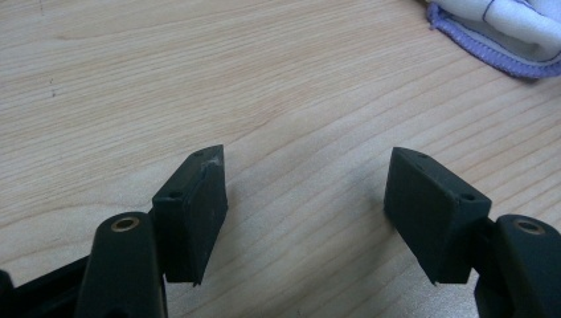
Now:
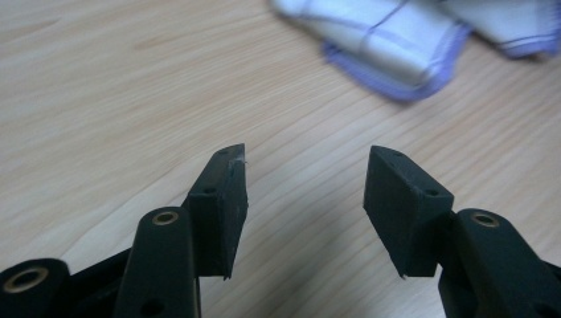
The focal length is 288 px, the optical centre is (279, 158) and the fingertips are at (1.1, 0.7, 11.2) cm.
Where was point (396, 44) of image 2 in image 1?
[530, 10]
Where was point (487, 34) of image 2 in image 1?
out of view
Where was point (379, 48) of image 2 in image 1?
[508, 14]
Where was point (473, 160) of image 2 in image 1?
out of view
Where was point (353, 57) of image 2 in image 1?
[462, 25]
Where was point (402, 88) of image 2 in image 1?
[525, 63]
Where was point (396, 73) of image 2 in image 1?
[522, 45]
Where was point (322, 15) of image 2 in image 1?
out of view
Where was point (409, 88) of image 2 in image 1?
[535, 63]
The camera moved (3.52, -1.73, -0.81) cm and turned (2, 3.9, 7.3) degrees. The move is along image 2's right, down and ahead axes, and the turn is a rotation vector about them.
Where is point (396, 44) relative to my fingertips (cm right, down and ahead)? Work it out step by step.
Match in image 1: (530, 10)
Lens distortion: small
Without the rotation = (530, 10) rotated by (-2, -3.9, -7.3) degrees = (475, 2)
Disparity in x = 475 - 396 = 79 px
Pixels from centre = 475 - 279 = 196 px
Depth = (focal length * move right - pixels from centre * move ahead) / disparity = (288 * 3.52 - 196 * (-0.81)) / 79 = (1013.76 - (-158.76)) / 79 = 1172.52 / 79 = 14.8 cm
Right of the camera = (x - centre x) * depth / focal length = (396 - 279) * 14.8 / 288 = 6.0 cm
Down from the camera = (y - centre y) * depth / focal length = (44 - 158) * 14.8 / 288 = -5.9 cm
Offset = (right, down, depth) - fingertips = (6.0, -5.9, 14.8) - (1.1, 0.7, 11.2) = (4.9, -6.6, 3.6) cm
Would closing now pinch that exact spot? no
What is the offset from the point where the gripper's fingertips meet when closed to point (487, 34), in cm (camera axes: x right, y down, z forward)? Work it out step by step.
Match in image 1: out of view, so can't triangulate
Estimated depth ≈ 17.9 cm
Right of the camera ≈ 13.1 cm
Down from the camera ≈ -7.8 cm
Offset = (right, down, depth) - fingertips = (13.1, -7.8, 17.9) - (1.1, 0.7, 11.2) = (12.0, -8.5, 6.7) cm
Would closing now pinch that exact spot? no
